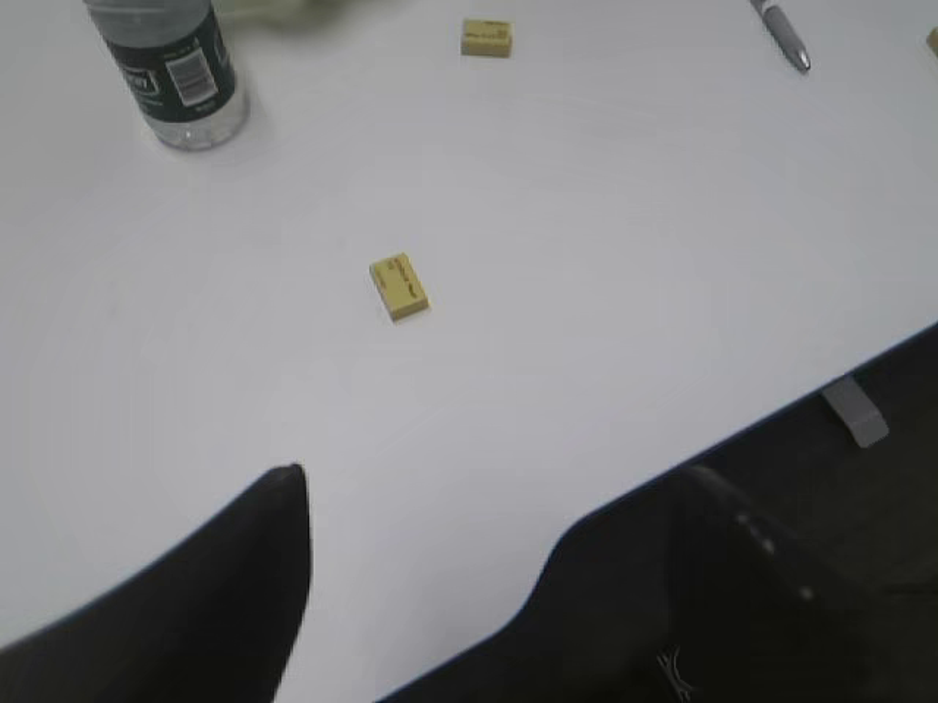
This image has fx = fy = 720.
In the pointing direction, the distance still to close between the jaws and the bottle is 11.6 inches.
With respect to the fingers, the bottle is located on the left.
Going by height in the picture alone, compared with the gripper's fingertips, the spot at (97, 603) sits lower.
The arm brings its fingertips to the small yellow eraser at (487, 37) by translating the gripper 0.3 inches to the right, 3.1 inches up and 15.9 inches forward.
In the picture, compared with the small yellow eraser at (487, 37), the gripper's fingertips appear lower.
